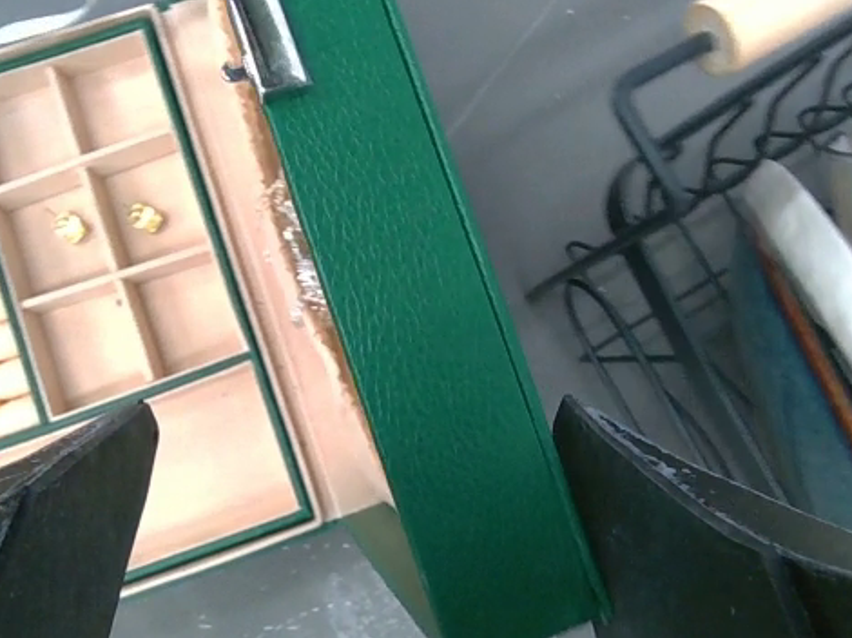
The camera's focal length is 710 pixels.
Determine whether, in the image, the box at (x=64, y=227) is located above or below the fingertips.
Above
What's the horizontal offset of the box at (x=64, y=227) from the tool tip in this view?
Left by 124 mm
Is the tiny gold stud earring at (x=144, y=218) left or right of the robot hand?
Left
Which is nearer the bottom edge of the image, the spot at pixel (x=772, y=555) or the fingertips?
The spot at pixel (x=772, y=555)
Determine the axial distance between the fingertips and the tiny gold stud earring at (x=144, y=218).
145 mm
